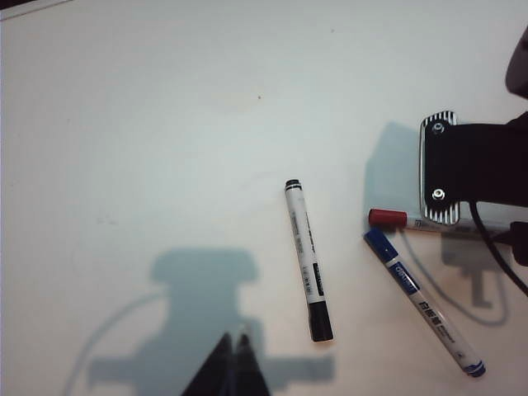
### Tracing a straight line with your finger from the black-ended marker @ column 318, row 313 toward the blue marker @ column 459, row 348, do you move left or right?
right

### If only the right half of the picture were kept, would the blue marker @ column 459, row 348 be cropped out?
no

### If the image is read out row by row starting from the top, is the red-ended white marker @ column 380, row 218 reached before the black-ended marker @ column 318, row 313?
yes

